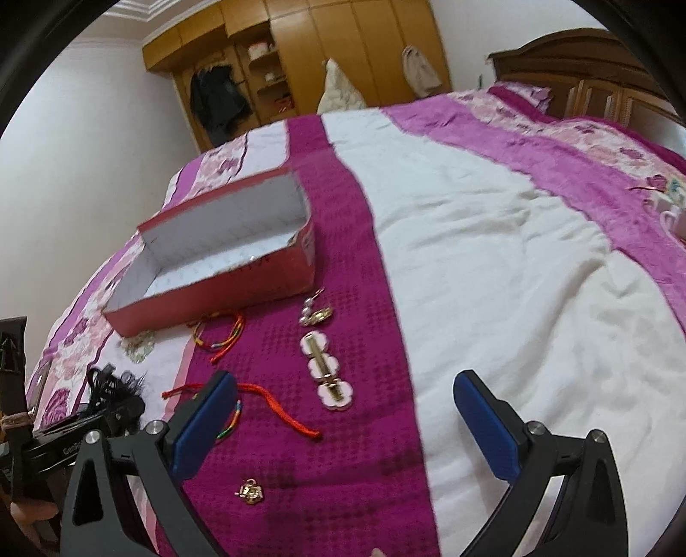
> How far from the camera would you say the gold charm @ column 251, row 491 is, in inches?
~4.4 in
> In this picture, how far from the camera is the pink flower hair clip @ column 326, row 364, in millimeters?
~162 mm
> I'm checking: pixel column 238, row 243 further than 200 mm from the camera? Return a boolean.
true
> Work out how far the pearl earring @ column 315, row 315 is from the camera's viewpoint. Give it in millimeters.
~203 mm
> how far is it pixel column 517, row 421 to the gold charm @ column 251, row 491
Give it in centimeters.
~13.6 cm
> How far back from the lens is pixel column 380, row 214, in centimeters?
~30.0 cm
